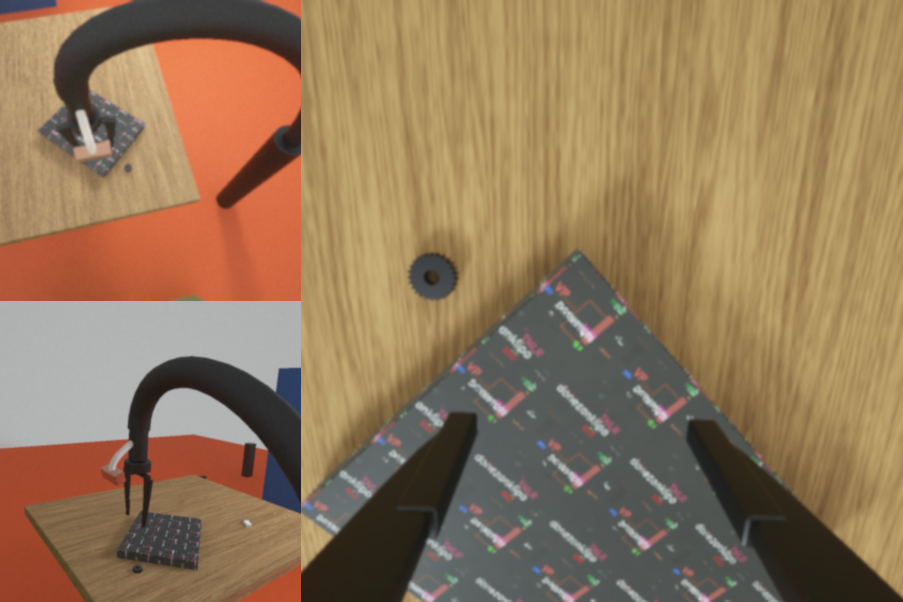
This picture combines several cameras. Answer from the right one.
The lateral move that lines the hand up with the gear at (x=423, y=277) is 6.8cm to the left.
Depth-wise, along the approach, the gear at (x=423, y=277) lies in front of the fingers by 7.3cm.
